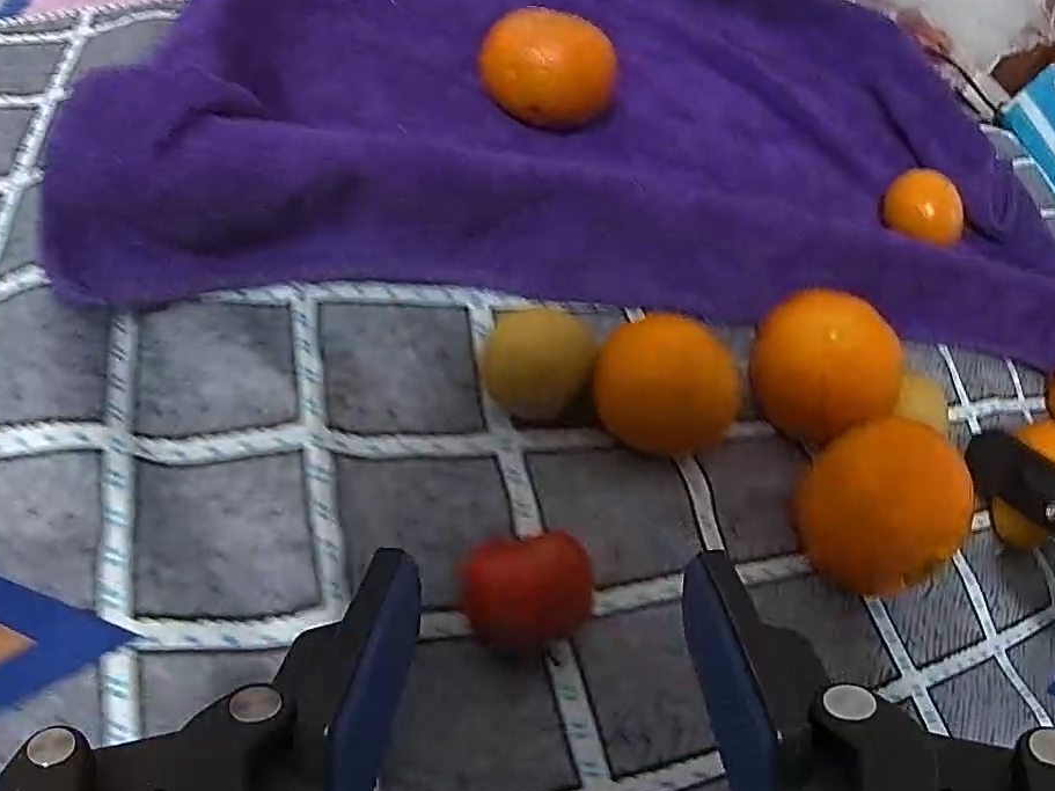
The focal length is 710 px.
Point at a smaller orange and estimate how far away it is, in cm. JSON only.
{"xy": [921, 206], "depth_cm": 23.3}
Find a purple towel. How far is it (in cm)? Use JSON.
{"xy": [438, 190], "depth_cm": 14.6}
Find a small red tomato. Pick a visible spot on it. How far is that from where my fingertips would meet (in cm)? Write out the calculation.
Where the fingertips would meet: at (550, 572), depth: about 13.1 cm
Small red tomato: at (528, 593), depth: about 11.7 cm
Ahead = object depth - fingertip depth = 11.7 - 13.1 = -1.4 cm
Right of the fingertips: about -0.4 cm
Down from the fingertips: about 0.0 cm
Distance = sqrt(ahead^2 + right^2 + down^2) = sqrt((-1.4)^2 + (-0.4)^2 + 0.0^2) = 1.5 cm
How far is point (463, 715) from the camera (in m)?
0.12
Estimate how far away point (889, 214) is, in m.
0.24
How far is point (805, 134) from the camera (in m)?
0.27
